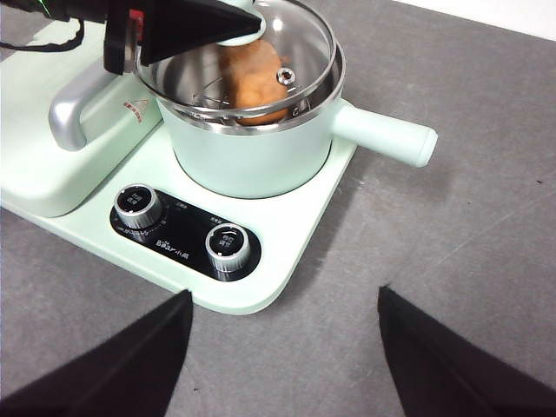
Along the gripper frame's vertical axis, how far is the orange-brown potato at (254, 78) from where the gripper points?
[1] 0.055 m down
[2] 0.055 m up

[2] 0.055 m up

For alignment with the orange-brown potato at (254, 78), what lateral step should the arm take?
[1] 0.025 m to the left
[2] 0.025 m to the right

[1] 0.025 m to the left

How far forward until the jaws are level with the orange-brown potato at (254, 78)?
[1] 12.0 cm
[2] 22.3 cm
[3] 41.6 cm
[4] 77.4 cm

[2] 22.3 cm

